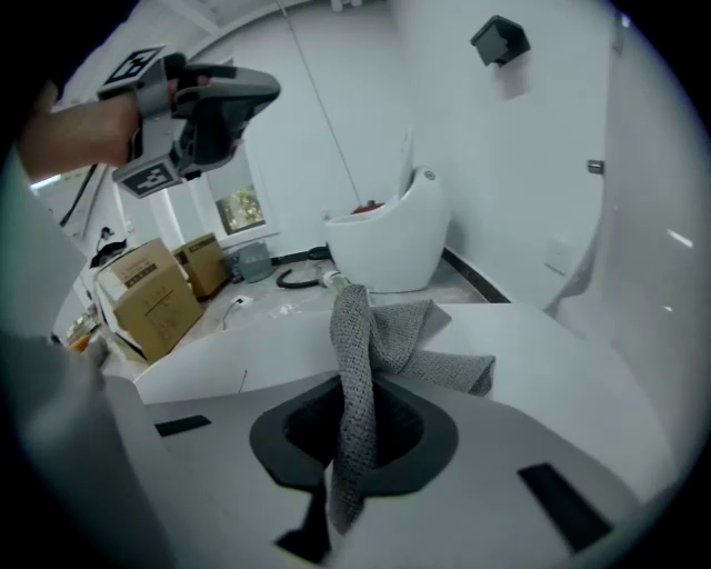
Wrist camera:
nearer the camera? the point at (352, 428) or the point at (292, 308)
Return JSON.
Answer: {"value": "point at (352, 428)"}
Camera-to-point at (389, 299) range? Use inches. Return JSON.
Answer: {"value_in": 36.9}
Which one is deeper in the image, the point at (467, 241) or the point at (286, 210)? Return JSON.
Answer: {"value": "point at (286, 210)"}
how far is the point at (211, 266) from the point at (352, 428) in real life
Use inches. Return JSON.
Answer: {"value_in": 80.8}
Estimate depth: the point at (210, 240). Use inches. Return JSON.
Answer: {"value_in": 55.3}
How far away from the viewer does the point at (211, 266) sit? Use inches. Return JSON.
Answer: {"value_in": 55.4}
